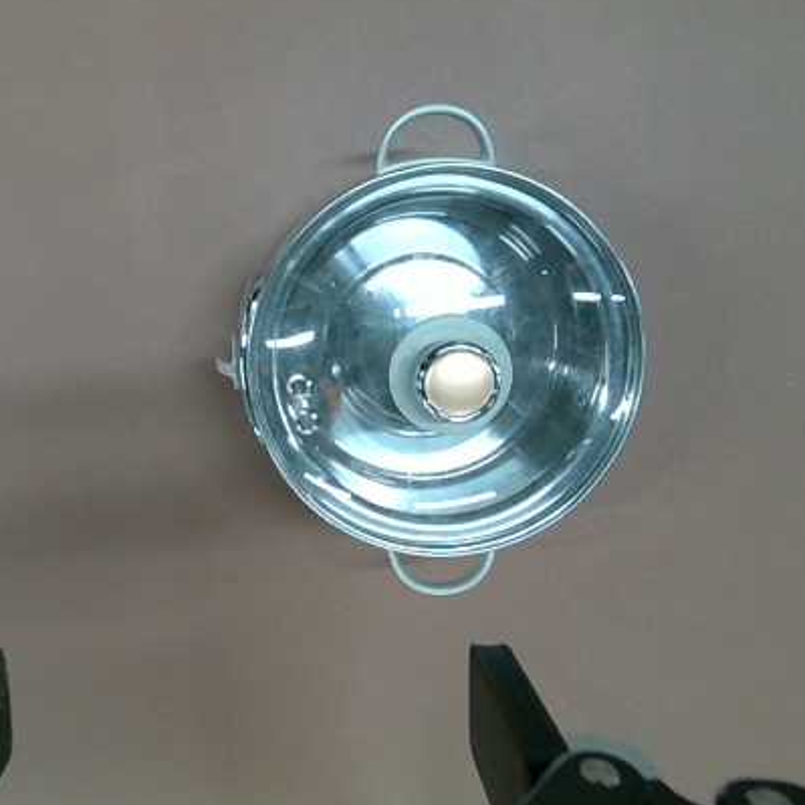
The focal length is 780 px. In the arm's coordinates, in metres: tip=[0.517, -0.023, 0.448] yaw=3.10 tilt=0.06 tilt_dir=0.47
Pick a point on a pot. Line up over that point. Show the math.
Pot: at (436, 364)
Spot straight below the gripper: (296, 391)
Error right in the picture: about 0.079 m
Error up in the picture: about 0.026 m
Picture right, in the arm's axes = (cos(yaw), sin(yaw)) = (cos(3.10), sin(3.10)) = (-0.999, 0.042)
Picture up, in the arm's axes = (-sin(yaw), cos(yaw)) = (-0.042, -0.999)
Move = error right * picture right + error up * picture up = 0.079 * (-0.999, 0.042) + 0.026 * (-0.042, -0.999) = (-0.080, -0.023) m
Goal = tip + move = (0.517, -0.023) + (-0.080, -0.023) = (0.437, -0.046) m
Distance to move = sqrt((-0.080)^2 + (-0.023)^2) = 0.083 m
Lined up to begin with (within 0.02 m)? 0.083 >= 0.02, so no
